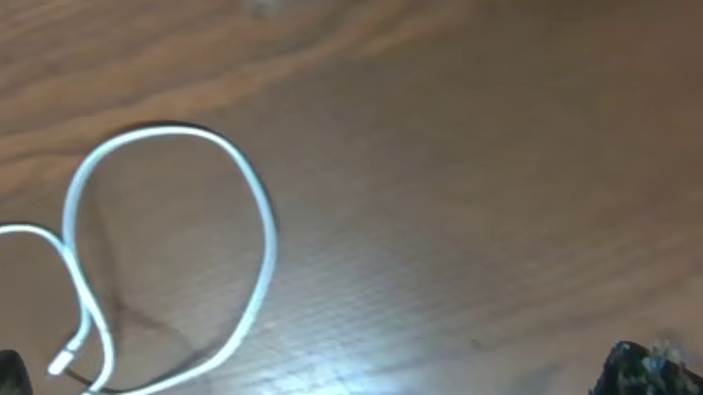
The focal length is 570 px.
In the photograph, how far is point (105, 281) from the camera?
30.6 centimetres

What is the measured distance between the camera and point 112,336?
308mm

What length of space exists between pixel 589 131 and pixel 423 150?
0.081 m

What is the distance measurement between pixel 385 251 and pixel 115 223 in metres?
0.149

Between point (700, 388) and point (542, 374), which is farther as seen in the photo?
point (542, 374)

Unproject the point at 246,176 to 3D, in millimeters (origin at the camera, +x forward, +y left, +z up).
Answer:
(298, 56, 11)

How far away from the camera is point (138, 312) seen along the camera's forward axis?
0.306 m

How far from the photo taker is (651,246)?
29.1 centimetres

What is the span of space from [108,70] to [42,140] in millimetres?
55

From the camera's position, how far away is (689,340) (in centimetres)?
29.4

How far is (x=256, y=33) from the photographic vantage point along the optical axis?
11.51 inches

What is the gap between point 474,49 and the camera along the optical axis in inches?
11.35

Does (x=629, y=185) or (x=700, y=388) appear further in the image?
(x=629, y=185)

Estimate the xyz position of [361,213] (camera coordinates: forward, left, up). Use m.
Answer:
(0.297, -0.004, -0.008)

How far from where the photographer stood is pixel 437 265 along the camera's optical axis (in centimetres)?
29.7

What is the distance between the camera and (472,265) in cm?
29.6

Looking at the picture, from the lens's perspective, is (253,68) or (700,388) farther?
(253,68)

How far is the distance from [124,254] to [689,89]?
301mm

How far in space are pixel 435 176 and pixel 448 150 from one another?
0.57 inches

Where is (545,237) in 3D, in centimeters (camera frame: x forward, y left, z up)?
(29.3, -9.7, -2.0)

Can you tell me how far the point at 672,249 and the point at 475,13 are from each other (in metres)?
0.152
